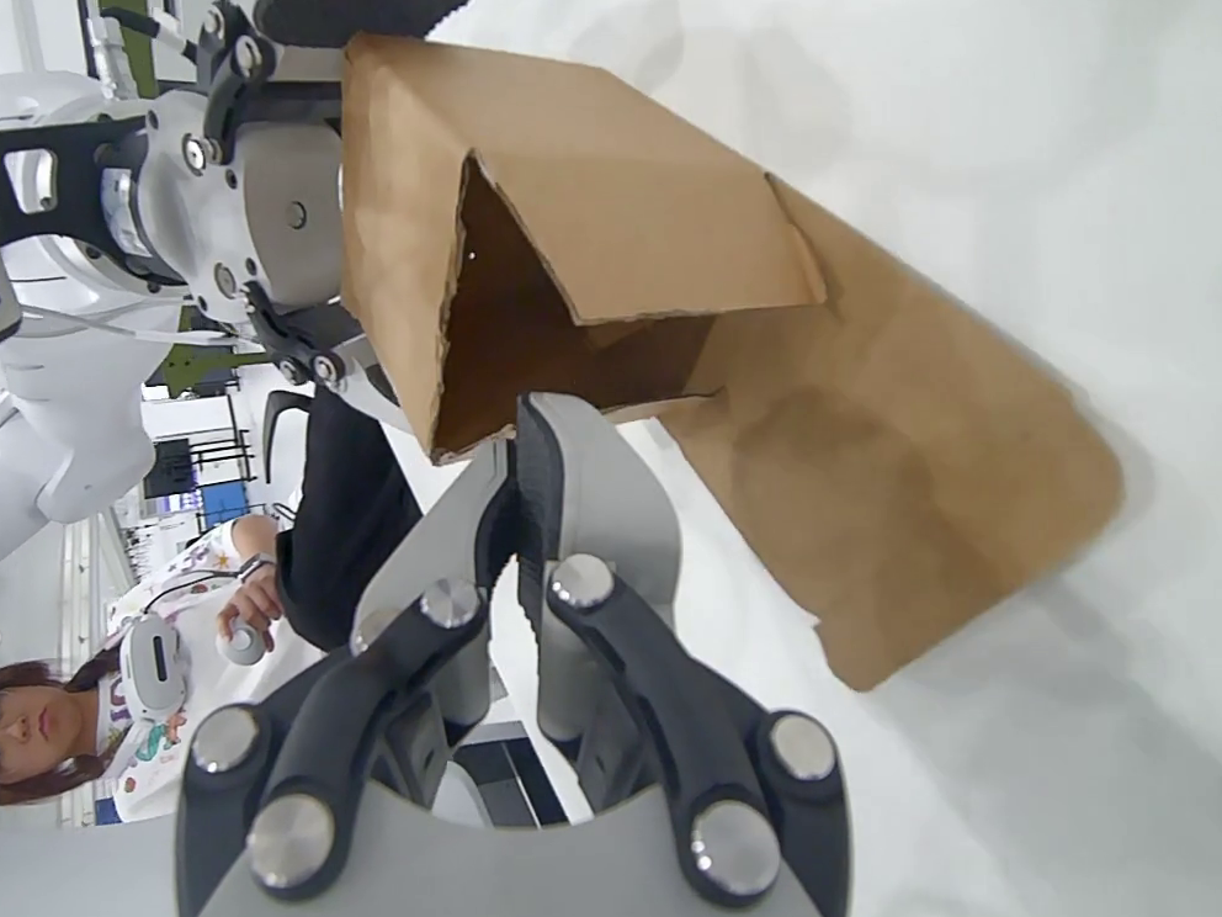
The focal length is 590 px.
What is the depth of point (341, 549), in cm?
60.5
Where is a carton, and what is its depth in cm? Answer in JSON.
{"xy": [536, 228], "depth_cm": 10.6}
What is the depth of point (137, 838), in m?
0.384
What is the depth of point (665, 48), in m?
0.164
